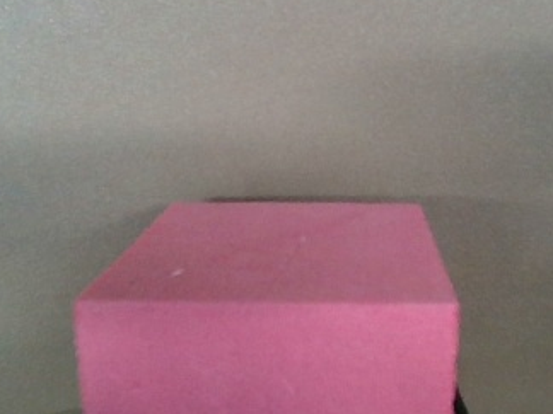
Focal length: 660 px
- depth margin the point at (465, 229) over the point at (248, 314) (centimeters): 6
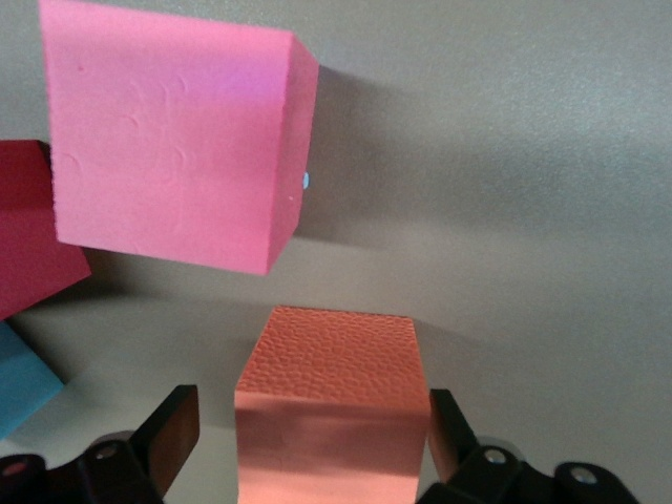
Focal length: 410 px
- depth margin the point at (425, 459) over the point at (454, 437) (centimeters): 8
